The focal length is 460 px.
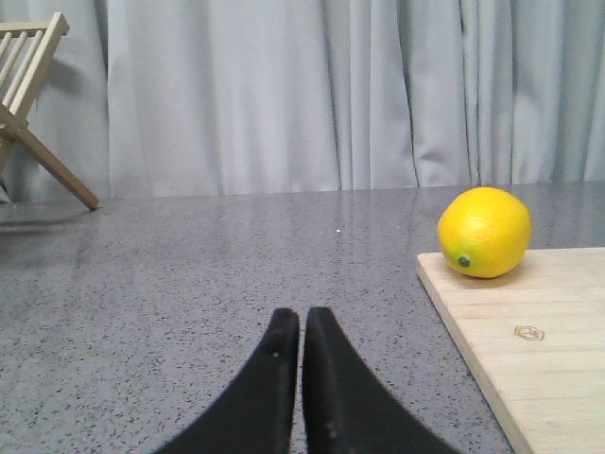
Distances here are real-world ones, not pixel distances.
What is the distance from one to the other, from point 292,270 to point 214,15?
45.8cm

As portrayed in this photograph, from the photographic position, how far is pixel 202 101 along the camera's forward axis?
72.7 centimetres

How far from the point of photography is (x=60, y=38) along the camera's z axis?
628mm

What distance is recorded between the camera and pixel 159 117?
71.9cm

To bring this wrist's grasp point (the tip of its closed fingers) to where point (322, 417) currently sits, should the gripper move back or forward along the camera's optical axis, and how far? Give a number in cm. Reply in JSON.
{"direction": "back", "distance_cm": 4.2}

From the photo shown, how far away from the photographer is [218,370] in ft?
1.002

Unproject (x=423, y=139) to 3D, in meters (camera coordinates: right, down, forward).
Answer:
(0.190, -0.108, 0.733)

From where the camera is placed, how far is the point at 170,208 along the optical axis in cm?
69.3

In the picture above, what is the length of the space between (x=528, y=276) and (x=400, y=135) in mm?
392

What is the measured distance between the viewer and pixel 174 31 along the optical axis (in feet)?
2.254

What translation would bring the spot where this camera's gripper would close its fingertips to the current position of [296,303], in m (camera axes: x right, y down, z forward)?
(-0.005, 0.046, 0.273)

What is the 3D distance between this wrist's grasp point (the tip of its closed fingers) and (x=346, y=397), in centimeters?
4.2

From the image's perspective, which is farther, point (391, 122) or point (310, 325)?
point (391, 122)

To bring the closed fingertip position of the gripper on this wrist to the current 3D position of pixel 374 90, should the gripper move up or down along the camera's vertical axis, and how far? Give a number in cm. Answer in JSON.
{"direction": "up", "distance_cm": 20.9}

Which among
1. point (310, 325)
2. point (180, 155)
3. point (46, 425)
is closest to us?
point (310, 325)

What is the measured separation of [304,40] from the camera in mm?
686

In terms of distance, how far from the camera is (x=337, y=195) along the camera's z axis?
72.2 cm

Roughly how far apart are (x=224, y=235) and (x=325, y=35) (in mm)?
345

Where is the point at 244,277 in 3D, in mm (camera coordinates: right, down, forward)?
(-56, 66, 442)

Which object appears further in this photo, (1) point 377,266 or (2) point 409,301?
(1) point 377,266

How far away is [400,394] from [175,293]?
226 mm

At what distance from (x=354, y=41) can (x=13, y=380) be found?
579 millimetres

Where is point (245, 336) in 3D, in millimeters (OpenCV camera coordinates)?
(-43, 94, 343)

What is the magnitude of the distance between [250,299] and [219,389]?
0.386 feet

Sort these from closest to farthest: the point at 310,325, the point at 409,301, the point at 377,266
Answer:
the point at 310,325
the point at 409,301
the point at 377,266

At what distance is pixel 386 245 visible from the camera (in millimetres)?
508

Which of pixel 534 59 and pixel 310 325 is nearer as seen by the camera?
pixel 310 325
